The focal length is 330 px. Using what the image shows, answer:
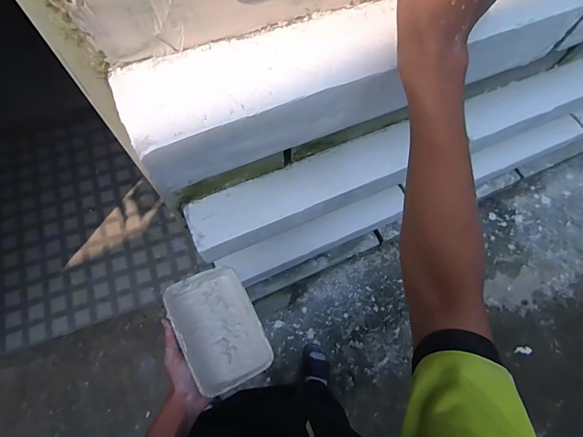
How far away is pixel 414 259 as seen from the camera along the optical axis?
34.6 centimetres

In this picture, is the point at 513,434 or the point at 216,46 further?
the point at 216,46

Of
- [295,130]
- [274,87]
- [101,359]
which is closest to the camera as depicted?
[274,87]

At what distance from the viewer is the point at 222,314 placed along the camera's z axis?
20.72 inches

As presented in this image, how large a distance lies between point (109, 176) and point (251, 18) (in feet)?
5.948

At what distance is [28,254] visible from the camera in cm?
159.5

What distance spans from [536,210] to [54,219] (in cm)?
255.4

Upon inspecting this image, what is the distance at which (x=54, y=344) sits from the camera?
1.448 m

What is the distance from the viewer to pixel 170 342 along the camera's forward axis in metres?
0.477

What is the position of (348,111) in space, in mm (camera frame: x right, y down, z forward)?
(62, -116, 364)

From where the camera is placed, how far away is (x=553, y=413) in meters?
1.447

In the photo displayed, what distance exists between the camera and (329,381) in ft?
4.757

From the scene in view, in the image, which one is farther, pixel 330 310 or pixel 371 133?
pixel 330 310

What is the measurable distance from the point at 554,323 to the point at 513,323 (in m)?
0.204

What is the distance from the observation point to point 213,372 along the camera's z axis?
0.485 meters

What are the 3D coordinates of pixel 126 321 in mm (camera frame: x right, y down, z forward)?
(-753, 469, 1523)

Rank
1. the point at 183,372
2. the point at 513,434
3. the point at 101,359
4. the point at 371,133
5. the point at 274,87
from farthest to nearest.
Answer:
the point at 101,359
the point at 371,133
the point at 183,372
the point at 274,87
the point at 513,434

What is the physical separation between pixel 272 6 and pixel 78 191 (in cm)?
182.5

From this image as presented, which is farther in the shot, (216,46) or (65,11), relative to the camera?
(216,46)

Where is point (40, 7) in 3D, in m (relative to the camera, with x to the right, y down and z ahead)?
(-0.184, -0.155, 0.245)

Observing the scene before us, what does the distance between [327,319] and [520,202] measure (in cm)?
125.9

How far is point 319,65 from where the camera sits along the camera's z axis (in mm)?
327

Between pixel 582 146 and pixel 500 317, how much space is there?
825 mm
